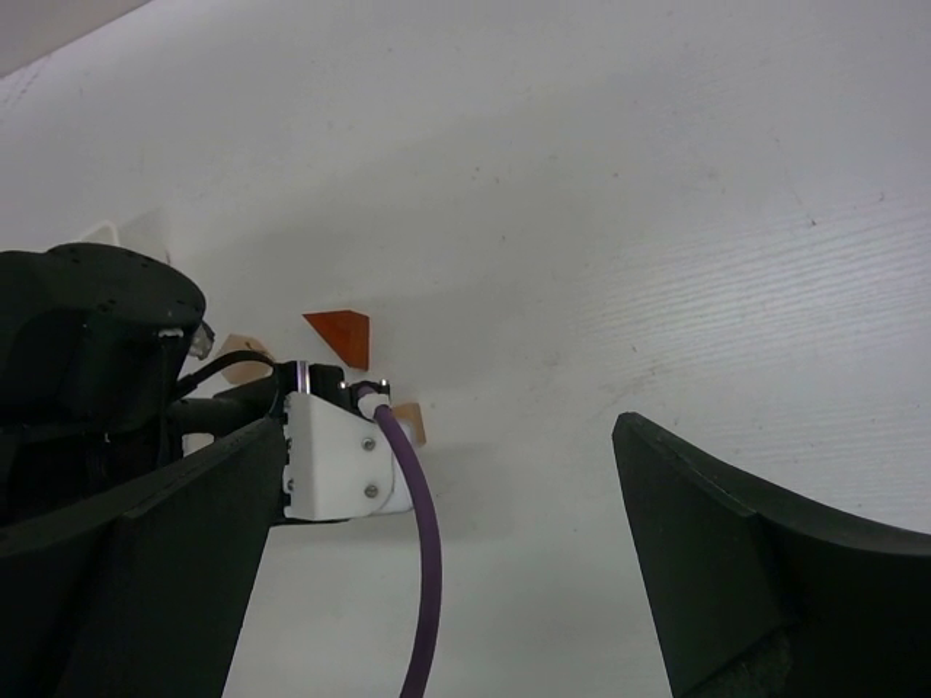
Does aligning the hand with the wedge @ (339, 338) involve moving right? no
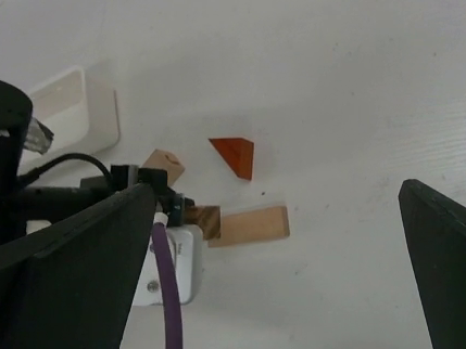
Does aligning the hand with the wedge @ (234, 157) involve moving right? no
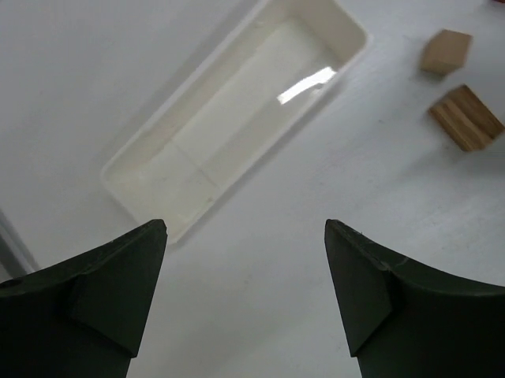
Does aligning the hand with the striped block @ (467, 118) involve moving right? yes
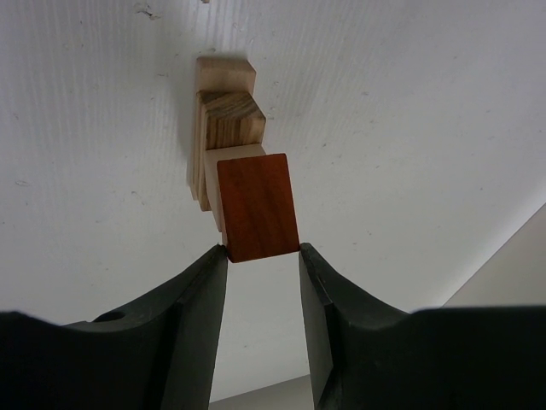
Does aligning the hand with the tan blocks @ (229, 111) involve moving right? no
